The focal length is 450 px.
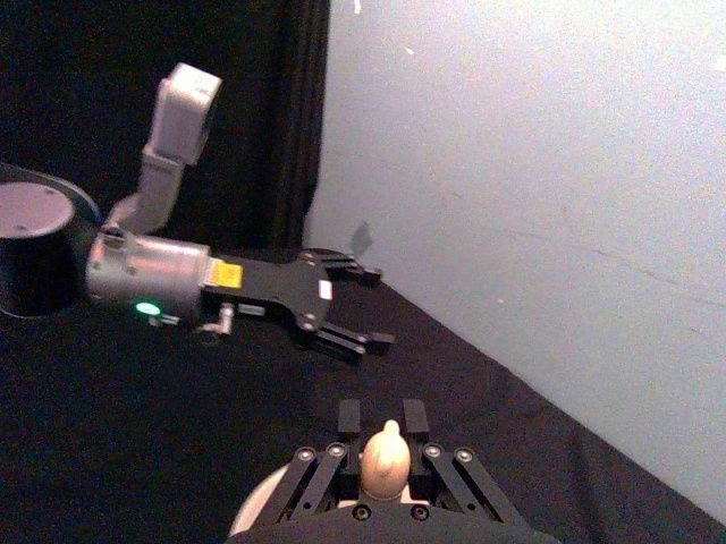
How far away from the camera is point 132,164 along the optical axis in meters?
0.86

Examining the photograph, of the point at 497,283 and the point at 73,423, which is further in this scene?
the point at 497,283

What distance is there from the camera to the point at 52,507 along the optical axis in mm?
301

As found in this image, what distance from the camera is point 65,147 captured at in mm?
802

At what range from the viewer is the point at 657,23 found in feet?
1.31

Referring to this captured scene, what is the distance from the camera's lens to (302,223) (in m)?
1.01

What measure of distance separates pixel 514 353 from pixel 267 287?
347 millimetres

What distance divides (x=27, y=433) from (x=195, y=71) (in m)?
0.31

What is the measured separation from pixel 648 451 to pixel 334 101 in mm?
774

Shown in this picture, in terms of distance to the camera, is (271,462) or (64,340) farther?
(64,340)

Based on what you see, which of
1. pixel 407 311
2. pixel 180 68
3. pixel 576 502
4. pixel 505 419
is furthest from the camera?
pixel 407 311

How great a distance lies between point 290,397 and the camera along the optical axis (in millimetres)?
448

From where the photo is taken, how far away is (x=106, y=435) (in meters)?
0.36

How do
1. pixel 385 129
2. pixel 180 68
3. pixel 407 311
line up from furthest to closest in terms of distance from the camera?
1. pixel 385 129
2. pixel 407 311
3. pixel 180 68

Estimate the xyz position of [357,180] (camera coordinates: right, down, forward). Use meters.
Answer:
(-0.005, -0.171, 0.835)

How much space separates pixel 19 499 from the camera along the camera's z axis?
0.30m

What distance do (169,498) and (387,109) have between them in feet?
2.09

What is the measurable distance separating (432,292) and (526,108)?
0.29m

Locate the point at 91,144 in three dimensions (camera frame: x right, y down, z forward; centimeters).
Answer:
(-49.7, -23.6, 81.7)

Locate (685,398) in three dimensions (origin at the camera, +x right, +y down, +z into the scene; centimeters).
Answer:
(29.2, 11.3, 39.7)

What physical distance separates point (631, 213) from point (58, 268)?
483 mm

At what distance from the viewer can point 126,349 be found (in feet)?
1.58
